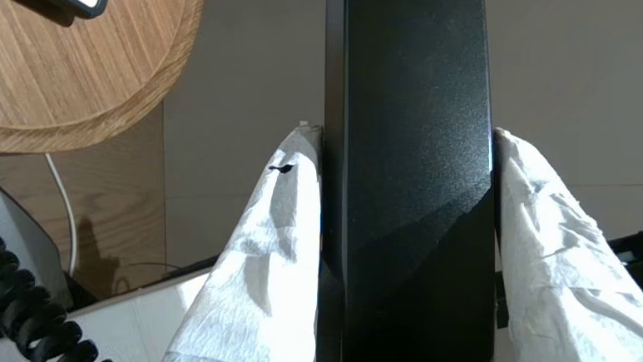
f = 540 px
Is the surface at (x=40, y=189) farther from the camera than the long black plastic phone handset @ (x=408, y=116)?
yep

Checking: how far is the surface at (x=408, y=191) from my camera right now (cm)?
approximately 9.7 cm

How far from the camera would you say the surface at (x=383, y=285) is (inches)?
approximately 3.7 in

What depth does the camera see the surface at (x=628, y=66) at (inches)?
approximately 35.9 in

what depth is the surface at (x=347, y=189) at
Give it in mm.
approximately 96 mm

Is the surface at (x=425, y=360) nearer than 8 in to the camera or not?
yep

